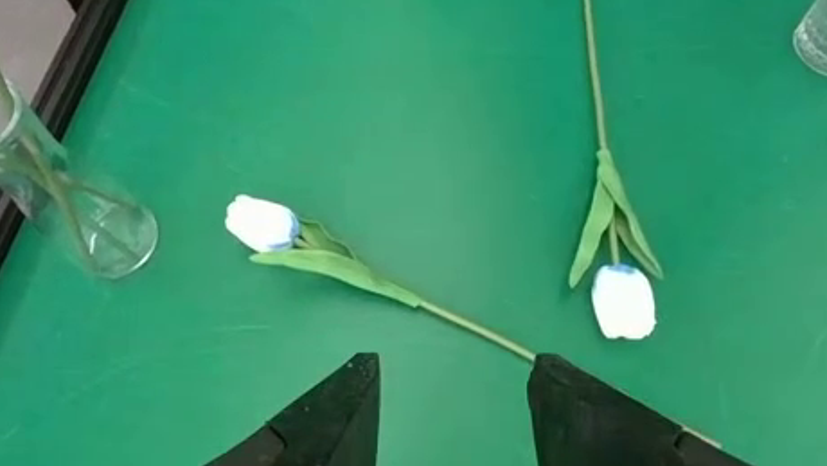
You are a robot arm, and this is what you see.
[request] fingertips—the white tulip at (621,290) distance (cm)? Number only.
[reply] 28.8
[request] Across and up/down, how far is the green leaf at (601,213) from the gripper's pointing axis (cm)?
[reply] 12.5 right, then 3.9 down
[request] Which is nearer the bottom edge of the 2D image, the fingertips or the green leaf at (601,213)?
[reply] the fingertips
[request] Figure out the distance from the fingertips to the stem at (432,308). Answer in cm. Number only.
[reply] 27.6
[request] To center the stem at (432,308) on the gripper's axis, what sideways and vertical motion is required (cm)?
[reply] 0.7 right, then 9.4 down
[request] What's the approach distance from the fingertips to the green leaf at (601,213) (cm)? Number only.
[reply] 29.8
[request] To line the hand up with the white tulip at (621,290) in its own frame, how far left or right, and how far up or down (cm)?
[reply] 12.6 right, then 7.7 down
